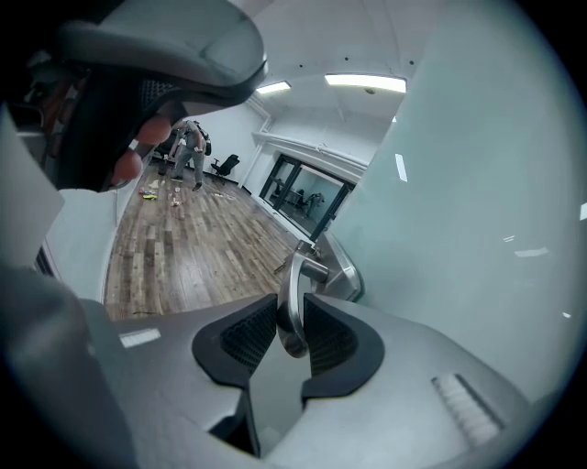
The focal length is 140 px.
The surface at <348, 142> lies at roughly 2.53m from the camera.
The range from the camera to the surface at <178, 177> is 2.35m.
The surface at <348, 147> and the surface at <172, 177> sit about 3.74m from each other.
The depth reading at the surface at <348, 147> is 2.52m.
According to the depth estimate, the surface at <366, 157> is 2.32m from the camera.
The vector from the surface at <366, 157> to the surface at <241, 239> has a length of 2.69m.
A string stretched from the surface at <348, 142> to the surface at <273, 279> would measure 2.96m.
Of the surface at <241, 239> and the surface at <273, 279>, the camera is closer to the surface at <273, 279>.
